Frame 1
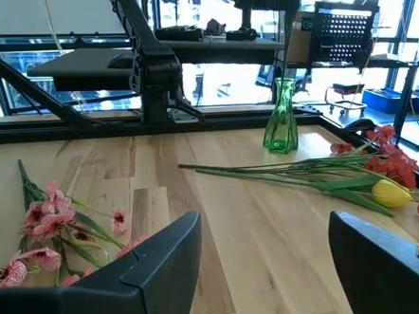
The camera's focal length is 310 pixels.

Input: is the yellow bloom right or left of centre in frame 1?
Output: Right.
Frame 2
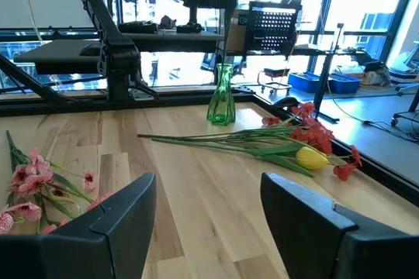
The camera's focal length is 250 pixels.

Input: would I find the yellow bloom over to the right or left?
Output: Right.
